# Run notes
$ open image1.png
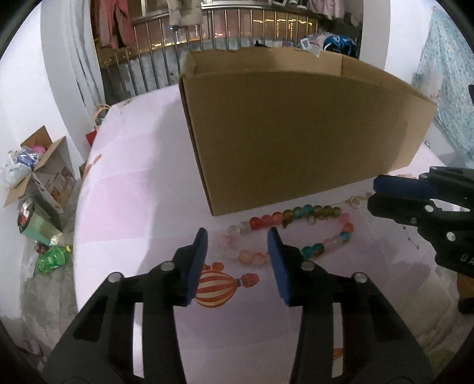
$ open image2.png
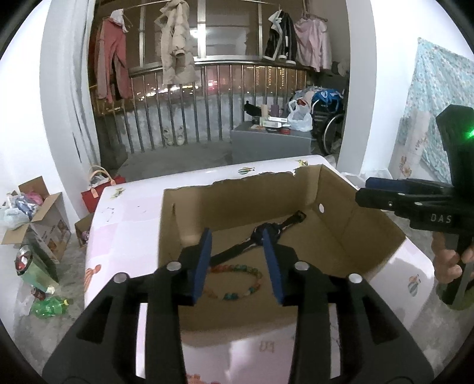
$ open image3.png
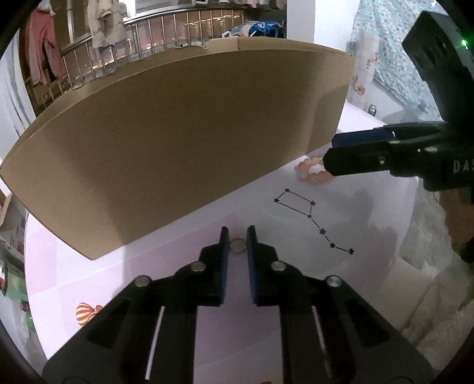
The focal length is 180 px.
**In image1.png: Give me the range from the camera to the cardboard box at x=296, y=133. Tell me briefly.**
0.104m.

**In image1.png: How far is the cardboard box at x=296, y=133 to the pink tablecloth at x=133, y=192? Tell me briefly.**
Close to 0.171m.

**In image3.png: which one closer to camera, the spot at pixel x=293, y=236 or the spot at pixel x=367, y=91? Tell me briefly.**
The nearer one is the spot at pixel x=293, y=236.

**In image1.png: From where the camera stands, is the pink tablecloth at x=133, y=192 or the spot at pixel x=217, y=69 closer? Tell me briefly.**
The pink tablecloth at x=133, y=192, it seems.

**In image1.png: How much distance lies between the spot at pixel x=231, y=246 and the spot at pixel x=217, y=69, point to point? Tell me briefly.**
approx 0.257m

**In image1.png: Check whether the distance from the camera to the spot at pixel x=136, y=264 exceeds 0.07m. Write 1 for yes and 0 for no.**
1

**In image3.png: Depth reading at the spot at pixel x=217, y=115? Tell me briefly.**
I'd say 0.096m.

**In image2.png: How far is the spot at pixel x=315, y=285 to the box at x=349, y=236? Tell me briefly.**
Looks like 0.275m.

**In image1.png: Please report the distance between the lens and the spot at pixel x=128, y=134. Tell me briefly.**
Its depth is about 0.271m.

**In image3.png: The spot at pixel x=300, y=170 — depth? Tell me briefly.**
Looks like 0.172m.

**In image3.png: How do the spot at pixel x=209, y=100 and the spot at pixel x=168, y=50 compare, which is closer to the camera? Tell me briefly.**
That's the spot at pixel x=209, y=100.

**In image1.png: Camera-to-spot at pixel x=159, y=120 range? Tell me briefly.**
Depth: 0.292m.

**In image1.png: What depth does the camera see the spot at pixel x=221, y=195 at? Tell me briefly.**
It's roughly 0.135m from the lens.

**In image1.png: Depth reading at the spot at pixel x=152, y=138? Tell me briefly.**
It's 0.247m away.

